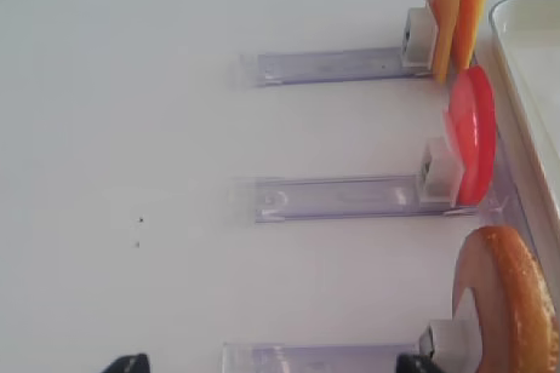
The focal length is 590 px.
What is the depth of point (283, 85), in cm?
47.4
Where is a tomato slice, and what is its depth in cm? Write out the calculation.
Pixel: (472, 122)
Edge pixels: (467, 70), (475, 204)
Span in pixels = sqrt((475 - 467)^2 + (204 - 70)^2) = 134 px
True span ≈ 7.8 cm
Depth = focal length * true span / span in pixels = 590 * 7.8 / 134 = 34.3 cm
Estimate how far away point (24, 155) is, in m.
0.45
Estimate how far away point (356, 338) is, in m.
0.34
